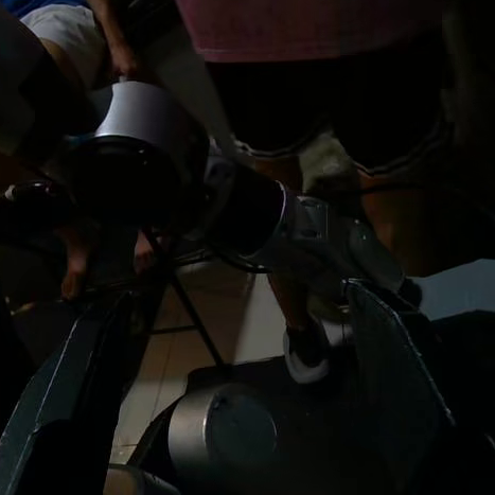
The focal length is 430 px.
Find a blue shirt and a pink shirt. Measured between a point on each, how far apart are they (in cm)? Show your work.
Blue shirt: pixel (29, 2), depth ≈ 96.2 cm
Pink shirt: pixel (236, 23), depth ≈ 53.5 cm
Offset in the image plane ≈ 51.0 cm
Depth offset = 96.2 - 53.5 = 42.7 cm
Total distance = √(offset in the image plane² + depth offset²) = √(51.0² + 42.7²) = 66.5 cm
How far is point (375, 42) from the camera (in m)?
0.484
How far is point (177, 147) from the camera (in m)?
0.233
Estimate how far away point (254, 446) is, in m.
0.325
